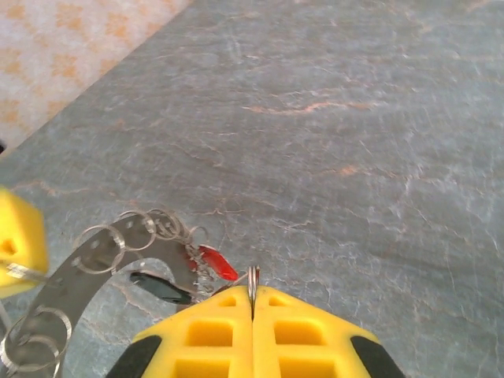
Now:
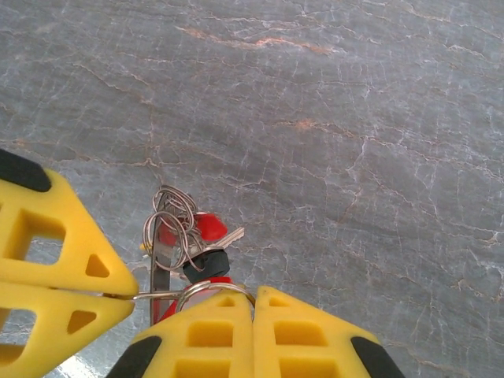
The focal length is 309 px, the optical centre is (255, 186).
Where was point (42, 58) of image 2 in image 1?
[151, 143]
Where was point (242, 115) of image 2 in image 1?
[292, 168]
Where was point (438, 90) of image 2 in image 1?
[491, 124]
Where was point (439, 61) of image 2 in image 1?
[490, 97]
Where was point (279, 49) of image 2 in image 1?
[326, 111]
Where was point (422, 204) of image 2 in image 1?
[478, 238]
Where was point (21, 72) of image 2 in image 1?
[138, 154]
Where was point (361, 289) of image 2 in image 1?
[407, 326]
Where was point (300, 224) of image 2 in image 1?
[343, 260]
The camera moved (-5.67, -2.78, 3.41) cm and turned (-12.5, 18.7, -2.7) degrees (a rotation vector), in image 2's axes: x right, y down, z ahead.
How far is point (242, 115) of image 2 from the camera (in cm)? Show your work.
Same point in image 1: (292, 168)
Lens distortion: small
Without the rotation = (292, 168) rotated by (12.5, -18.7, 2.7) degrees = (192, 96)
Shift in x = 192 - 242 = -50 px
Pixels from centre = 192 - 255 = -63 px
Depth = (focal length · move right - pixels from centre · move ahead) / shift = (309 · (-5.67) - (-63) · 3.41) / (-50) = (-1752.03 - (-214.83)) / (-50) = -1537.2 / (-50) = 30.7 cm
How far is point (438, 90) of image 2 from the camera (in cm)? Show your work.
Same point in image 1: (491, 124)
Lens distortion: small
Without the rotation = (491, 124) rotated by (12.5, -18.7, 2.7) degrees = (372, 74)
Shift in x = 372 - 438 = -66 px
Pixels from centre = 372 - 255 = 117 px
Depth = (focal length · move right - pixels from centre · move ahead) / shift = (309 · (-5.67) - 117 · 3.41) / (-66) = (-1752.03 - 398.97) / (-66) = -2151 / (-66) = 32.6 cm
